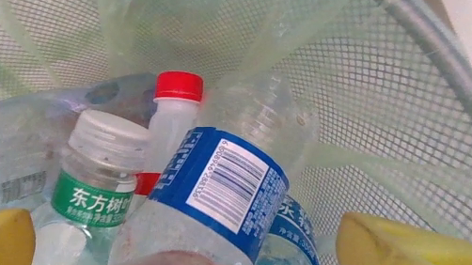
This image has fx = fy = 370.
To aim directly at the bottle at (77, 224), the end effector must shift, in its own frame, down.
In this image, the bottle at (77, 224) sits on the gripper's left.
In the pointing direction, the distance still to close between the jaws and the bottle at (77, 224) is 6 centimetres.
